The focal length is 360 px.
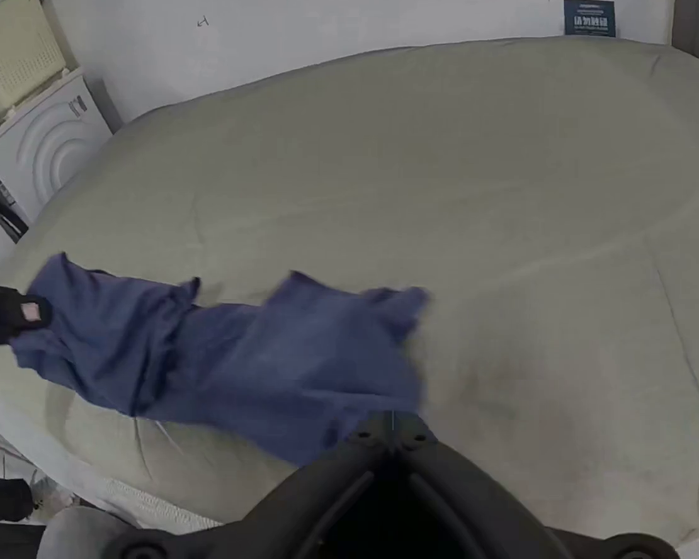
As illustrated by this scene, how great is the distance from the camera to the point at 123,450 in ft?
0.989

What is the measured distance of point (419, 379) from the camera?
0.264 m

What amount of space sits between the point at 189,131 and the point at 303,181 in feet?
1.887

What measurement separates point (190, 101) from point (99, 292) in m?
1.124

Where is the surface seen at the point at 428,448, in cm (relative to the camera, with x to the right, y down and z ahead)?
(1.9, 4.3, 8.3)

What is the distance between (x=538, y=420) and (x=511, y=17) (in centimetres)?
111.4

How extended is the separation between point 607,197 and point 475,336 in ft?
0.770

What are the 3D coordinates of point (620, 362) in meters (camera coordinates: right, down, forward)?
(0.207, 0.068, 0.219)

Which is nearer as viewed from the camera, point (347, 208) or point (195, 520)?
point (195, 520)

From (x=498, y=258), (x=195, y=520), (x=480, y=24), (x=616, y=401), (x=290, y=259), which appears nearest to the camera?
(x=616, y=401)

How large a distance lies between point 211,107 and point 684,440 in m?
1.217

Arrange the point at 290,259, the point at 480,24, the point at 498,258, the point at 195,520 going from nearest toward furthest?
the point at 195,520 → the point at 498,258 → the point at 290,259 → the point at 480,24

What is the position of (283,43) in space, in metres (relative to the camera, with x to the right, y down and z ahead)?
(-0.243, -0.773, 1.013)

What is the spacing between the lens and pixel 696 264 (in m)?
0.235

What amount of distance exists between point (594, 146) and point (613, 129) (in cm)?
6.9

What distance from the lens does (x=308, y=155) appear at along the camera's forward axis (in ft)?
1.796

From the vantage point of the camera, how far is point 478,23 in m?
0.842

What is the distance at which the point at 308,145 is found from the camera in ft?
1.892

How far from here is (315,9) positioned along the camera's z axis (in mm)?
909

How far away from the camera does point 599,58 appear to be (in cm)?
57.9

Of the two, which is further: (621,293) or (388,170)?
(388,170)

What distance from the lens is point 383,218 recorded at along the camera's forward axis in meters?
0.398

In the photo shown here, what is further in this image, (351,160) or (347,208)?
(351,160)
